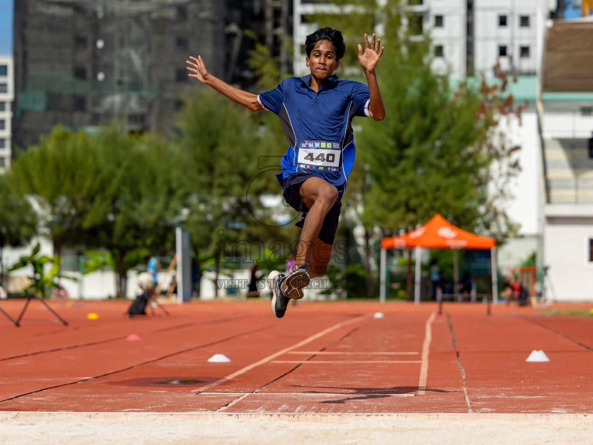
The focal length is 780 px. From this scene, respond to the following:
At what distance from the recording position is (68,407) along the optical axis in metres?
5.57

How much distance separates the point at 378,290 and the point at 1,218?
18.0 meters

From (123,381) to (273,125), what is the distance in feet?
94.3

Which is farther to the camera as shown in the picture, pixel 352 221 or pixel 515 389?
pixel 352 221

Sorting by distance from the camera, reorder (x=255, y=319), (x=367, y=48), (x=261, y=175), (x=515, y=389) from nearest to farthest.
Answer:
(x=367, y=48)
(x=515, y=389)
(x=255, y=319)
(x=261, y=175)

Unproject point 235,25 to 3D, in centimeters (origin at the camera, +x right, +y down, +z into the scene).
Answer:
(-527, -1703, 6792)

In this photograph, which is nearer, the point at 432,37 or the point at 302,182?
the point at 302,182

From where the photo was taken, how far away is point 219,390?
21.7 feet

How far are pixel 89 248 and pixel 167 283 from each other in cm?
678

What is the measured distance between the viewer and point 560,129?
3666 cm

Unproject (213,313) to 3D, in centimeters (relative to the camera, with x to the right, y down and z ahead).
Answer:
(-240, 263, 2274)

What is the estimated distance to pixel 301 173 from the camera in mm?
5470

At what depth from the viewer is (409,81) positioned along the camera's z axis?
31.4 m

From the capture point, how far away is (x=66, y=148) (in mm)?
34635

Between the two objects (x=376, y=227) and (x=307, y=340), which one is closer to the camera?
(x=307, y=340)

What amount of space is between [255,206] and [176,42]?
3337 cm

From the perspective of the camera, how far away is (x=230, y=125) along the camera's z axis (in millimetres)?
34172

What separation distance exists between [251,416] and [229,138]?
2930 centimetres

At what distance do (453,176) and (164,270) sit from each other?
1348cm

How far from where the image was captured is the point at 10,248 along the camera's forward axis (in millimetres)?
39185

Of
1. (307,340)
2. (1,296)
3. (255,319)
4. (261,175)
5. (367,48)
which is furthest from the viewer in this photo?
(261,175)

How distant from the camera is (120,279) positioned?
35.4 m

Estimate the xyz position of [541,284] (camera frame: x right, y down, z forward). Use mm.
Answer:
(10172, 2566, 32720)
